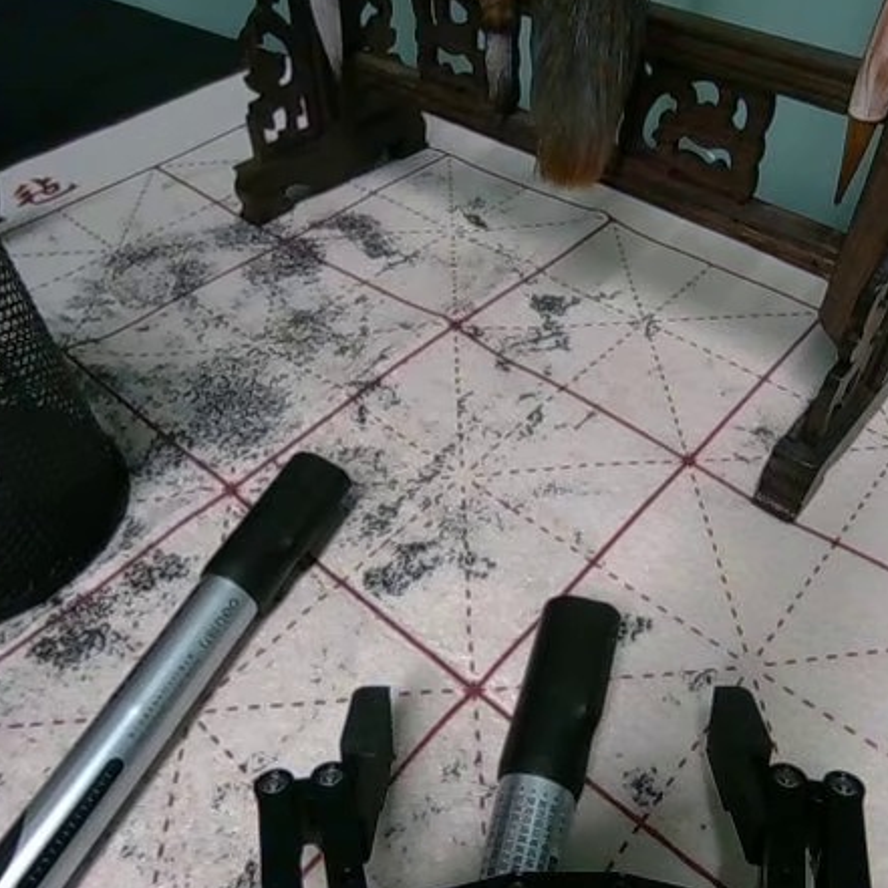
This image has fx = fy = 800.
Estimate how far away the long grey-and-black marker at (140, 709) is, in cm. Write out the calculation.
Physical span: about 1.6 cm
Endpoints: (116, 691), (174, 734)
Span in the image = sqrt((174 - 116)^2 + (734 - 691)^2) = 72 px
Distance = focal length * physical span / span in the image = 800 * 1.6 / 72 = 17.8 cm
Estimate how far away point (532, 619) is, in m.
0.21
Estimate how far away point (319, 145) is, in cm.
34.4
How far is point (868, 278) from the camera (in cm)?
20.1
